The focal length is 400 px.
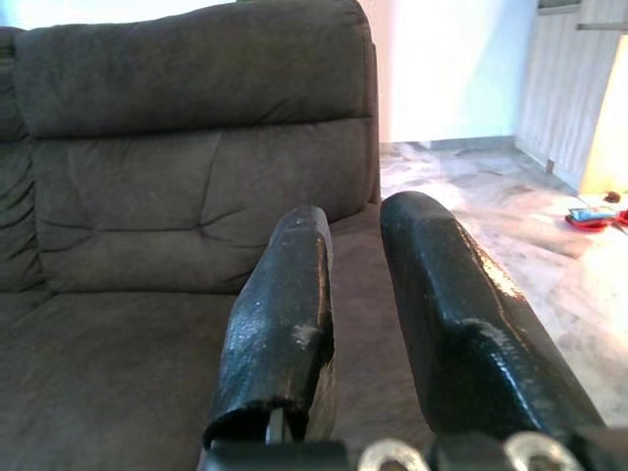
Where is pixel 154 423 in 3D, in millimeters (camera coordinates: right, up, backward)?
(-202, -255, -505)

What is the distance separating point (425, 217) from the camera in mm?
74

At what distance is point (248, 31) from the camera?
0.661 meters

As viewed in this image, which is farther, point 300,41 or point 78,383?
point 300,41

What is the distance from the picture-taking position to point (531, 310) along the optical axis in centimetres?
6.4

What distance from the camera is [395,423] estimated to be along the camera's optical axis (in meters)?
0.368

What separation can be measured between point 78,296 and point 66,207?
0.188 meters

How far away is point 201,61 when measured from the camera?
67.8cm

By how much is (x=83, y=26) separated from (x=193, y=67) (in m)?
0.238

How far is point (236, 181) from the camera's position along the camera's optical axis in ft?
2.407

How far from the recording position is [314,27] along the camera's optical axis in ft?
2.165

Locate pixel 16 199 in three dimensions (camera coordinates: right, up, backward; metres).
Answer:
(-0.625, 0.056, -0.834)

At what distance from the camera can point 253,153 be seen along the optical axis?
72.8 centimetres

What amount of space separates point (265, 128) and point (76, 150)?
398 millimetres

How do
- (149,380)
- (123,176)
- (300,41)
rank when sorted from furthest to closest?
(123,176) → (300,41) → (149,380)

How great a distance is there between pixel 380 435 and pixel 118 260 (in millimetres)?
649

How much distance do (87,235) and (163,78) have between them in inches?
14.41

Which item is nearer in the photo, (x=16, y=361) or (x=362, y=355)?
(x=362, y=355)

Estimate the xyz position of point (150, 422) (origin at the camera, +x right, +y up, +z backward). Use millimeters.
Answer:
(-208, -254, -506)

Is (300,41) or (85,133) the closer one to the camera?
(300,41)

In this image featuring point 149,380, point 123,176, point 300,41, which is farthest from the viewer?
point 123,176

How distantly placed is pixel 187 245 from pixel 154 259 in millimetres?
77

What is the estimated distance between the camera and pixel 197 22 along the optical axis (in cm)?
66.9
